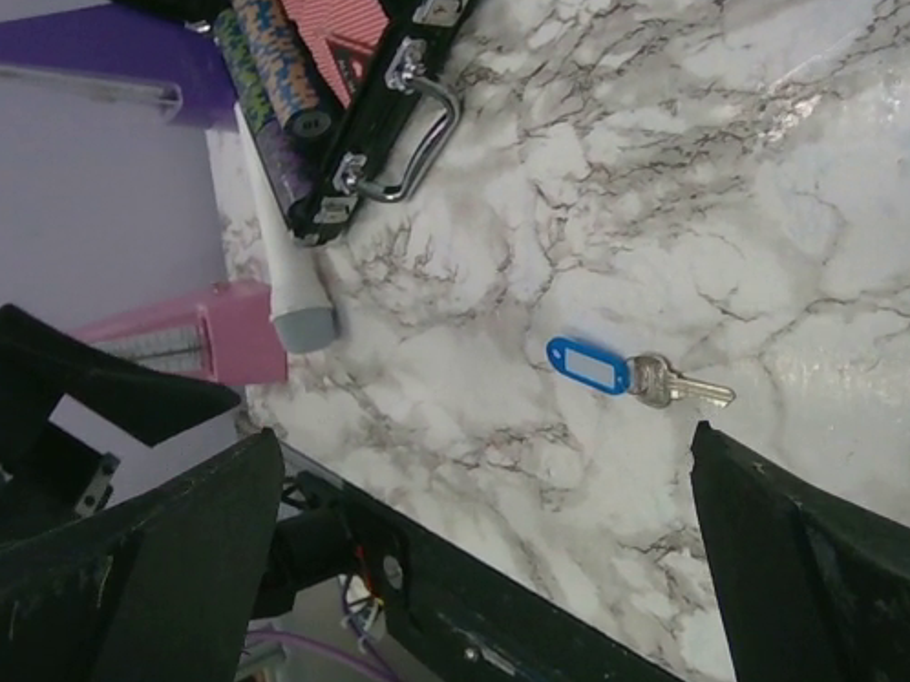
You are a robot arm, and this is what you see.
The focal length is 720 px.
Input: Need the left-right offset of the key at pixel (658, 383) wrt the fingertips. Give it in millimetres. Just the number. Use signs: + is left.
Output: -73
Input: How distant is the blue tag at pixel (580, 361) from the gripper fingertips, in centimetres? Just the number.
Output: 22
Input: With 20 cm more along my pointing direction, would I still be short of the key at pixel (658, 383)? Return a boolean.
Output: False
